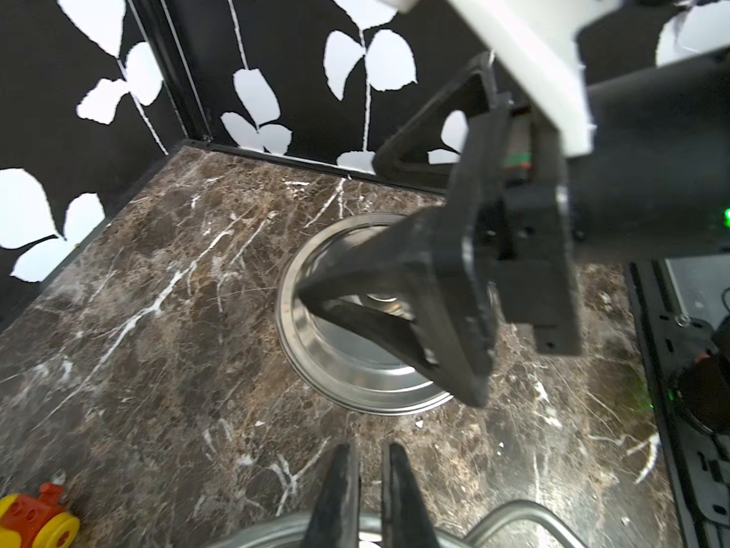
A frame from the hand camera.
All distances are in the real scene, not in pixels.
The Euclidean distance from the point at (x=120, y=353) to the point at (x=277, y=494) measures 229 mm.
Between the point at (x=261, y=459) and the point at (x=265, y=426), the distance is 27 mm.
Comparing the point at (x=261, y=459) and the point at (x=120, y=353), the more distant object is the point at (x=120, y=353).
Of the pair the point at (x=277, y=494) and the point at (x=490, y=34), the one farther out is the point at (x=277, y=494).
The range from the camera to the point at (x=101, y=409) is 345 mm.
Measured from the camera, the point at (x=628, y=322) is 399 mm away.
